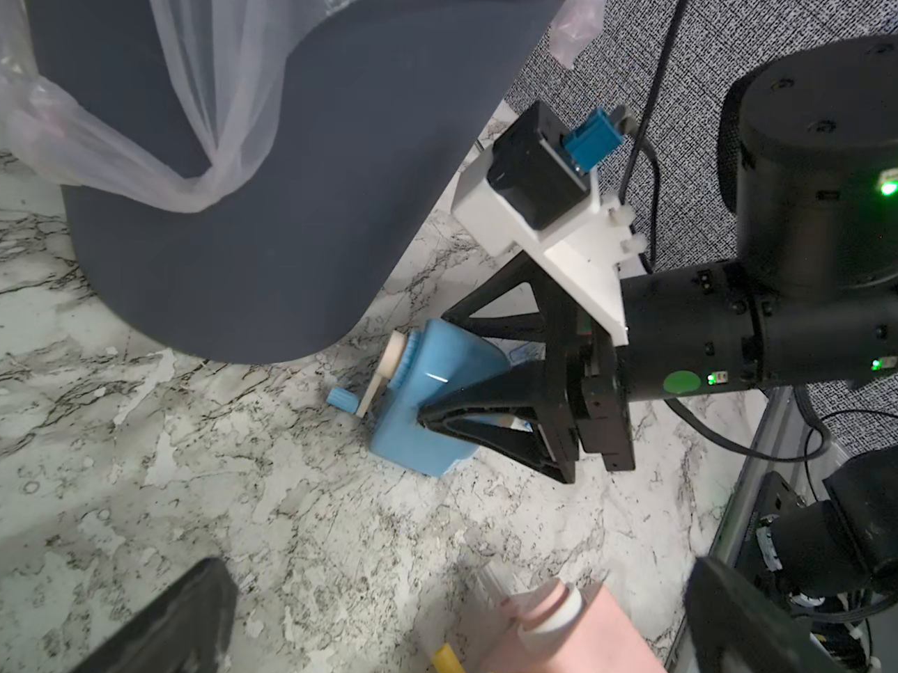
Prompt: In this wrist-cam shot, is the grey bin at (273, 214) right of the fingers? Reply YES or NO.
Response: NO

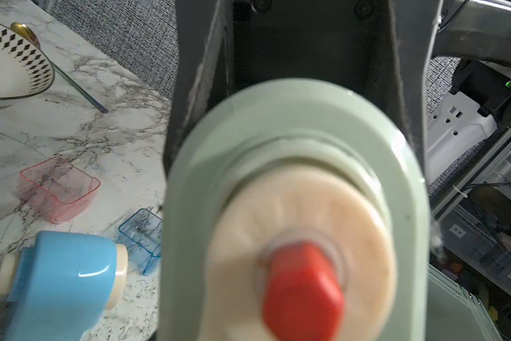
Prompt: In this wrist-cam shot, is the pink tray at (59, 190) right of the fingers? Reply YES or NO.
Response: NO

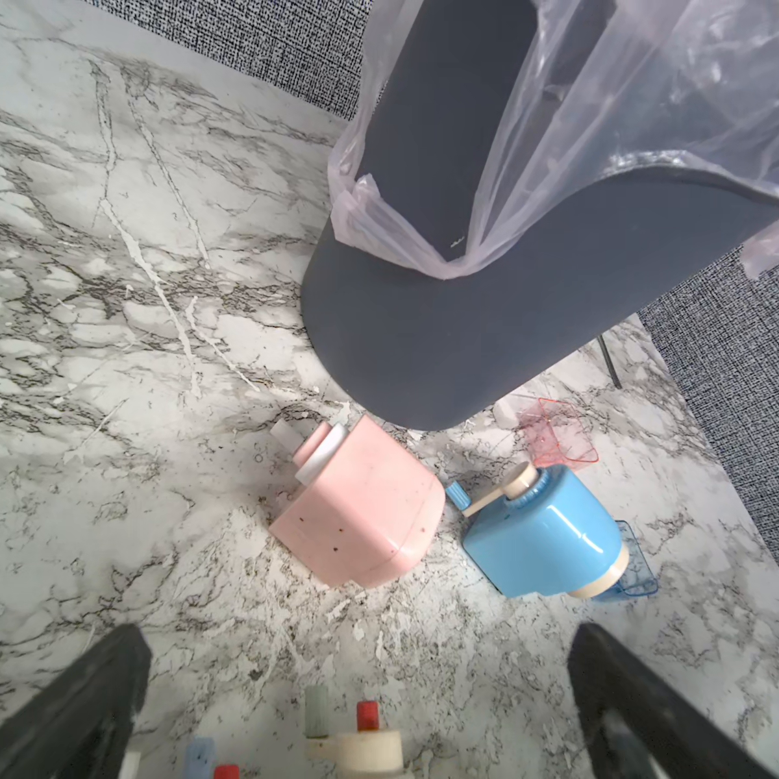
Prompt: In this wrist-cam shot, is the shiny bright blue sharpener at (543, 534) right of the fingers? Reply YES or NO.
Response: YES

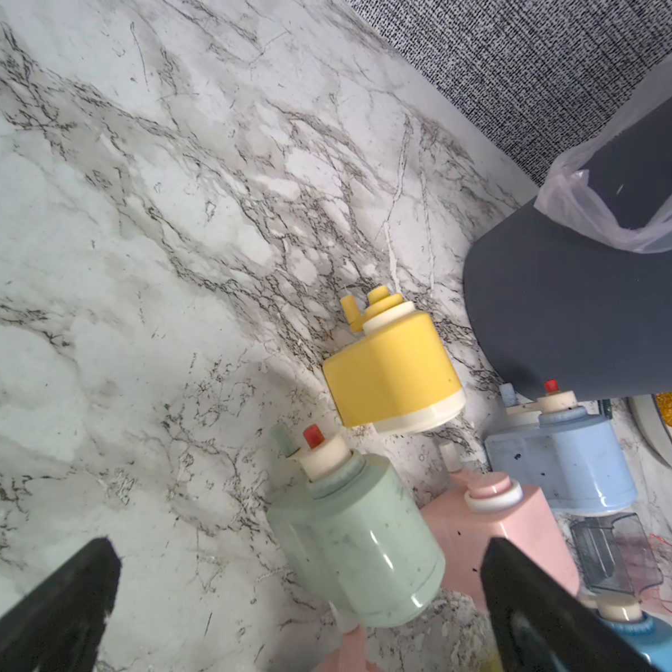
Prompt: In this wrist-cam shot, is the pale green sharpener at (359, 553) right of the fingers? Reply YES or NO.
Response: YES

